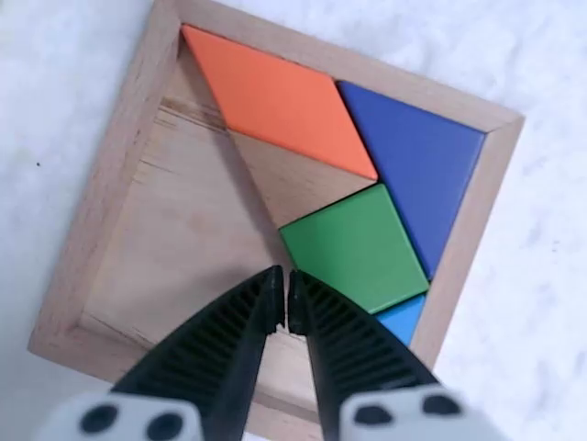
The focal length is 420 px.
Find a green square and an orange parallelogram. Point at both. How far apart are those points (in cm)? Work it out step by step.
Green square: pixel (353, 248), depth: about 12.7 cm
Orange parallelogram: pixel (275, 96), depth: about 12.7 cm
Offset in the image plane: about 5.2 cm
Depth offset = 12.7 - 12.7 = 0.0 cm
Total distance = sqrt(offset in the image plane^2 + depth offset^2) = sqrt(5.2^2 + 0.0^2) = 5.2 cm
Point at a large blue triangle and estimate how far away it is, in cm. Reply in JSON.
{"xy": [422, 156], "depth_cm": 12.7}
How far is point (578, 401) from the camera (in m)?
0.138
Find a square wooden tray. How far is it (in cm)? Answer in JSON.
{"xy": [110, 184], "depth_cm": 13.2}
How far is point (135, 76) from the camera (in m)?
0.131
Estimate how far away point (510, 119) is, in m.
0.128
